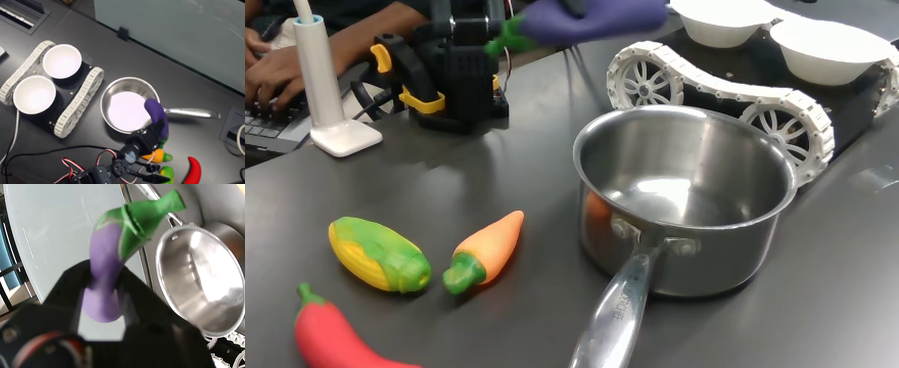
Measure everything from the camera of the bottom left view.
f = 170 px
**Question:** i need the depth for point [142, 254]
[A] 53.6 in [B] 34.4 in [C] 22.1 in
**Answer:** C

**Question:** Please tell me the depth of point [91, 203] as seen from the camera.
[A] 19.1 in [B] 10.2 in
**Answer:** A

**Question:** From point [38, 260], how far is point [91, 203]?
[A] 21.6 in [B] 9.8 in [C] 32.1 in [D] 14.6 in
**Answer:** B

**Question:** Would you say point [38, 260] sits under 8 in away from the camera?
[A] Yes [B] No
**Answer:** B

